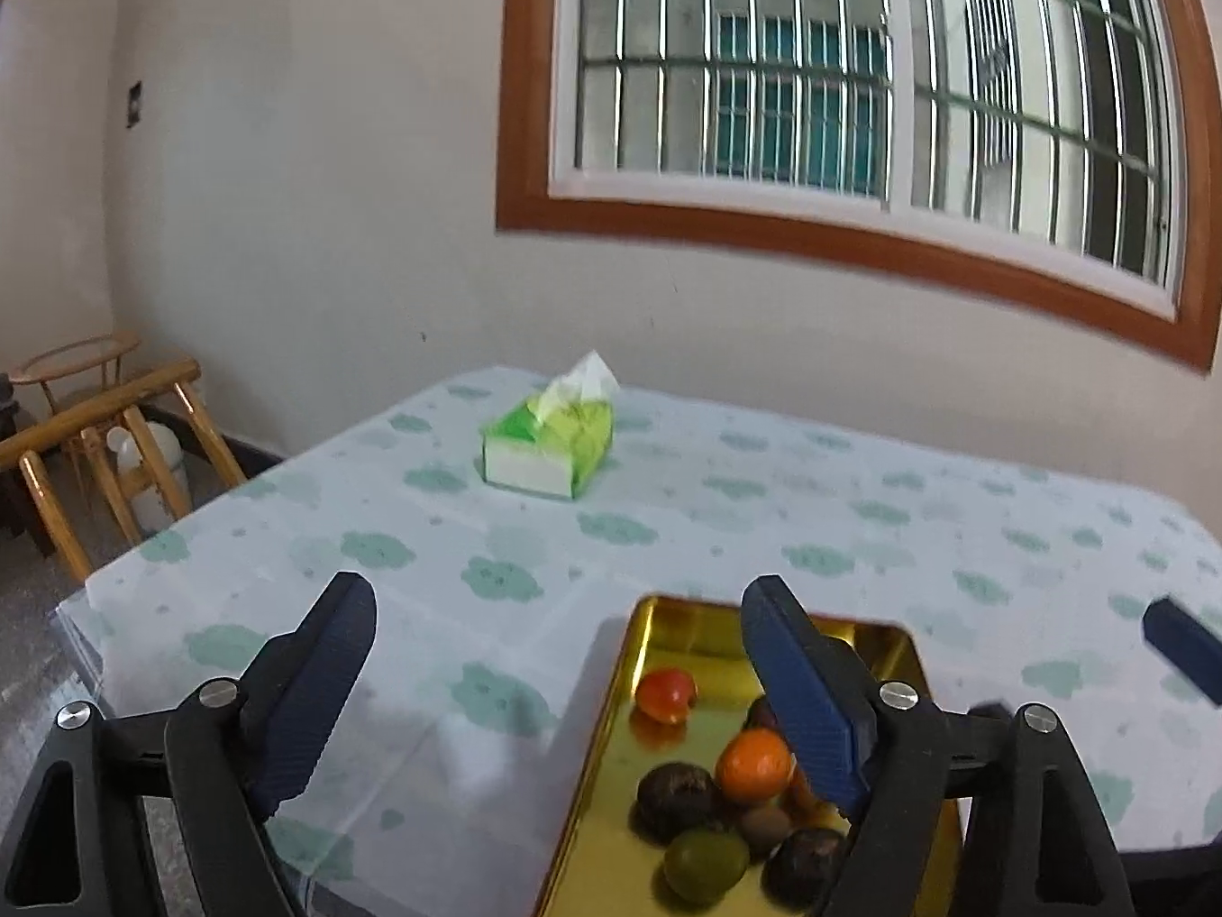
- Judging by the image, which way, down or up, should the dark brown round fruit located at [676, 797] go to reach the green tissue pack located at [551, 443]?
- Up
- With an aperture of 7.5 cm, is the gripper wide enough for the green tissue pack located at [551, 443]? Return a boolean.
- False
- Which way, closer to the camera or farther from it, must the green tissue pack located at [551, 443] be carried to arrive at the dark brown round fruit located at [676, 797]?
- Closer
